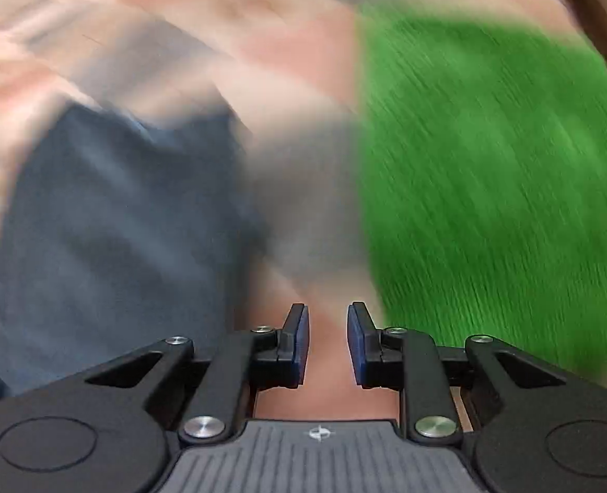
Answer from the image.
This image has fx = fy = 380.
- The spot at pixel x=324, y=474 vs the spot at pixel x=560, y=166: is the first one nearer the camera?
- yes
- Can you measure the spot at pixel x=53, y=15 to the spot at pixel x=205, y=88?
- 483 millimeters
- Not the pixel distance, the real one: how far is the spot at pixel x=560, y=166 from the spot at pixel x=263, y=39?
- 278 millimeters
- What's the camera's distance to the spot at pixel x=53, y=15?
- 488 millimeters
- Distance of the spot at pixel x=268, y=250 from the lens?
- 243 millimeters
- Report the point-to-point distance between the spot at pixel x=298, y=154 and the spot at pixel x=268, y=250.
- 73 millimeters
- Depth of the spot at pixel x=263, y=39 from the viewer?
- 327 millimeters
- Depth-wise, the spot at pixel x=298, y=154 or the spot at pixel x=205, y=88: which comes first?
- the spot at pixel x=298, y=154
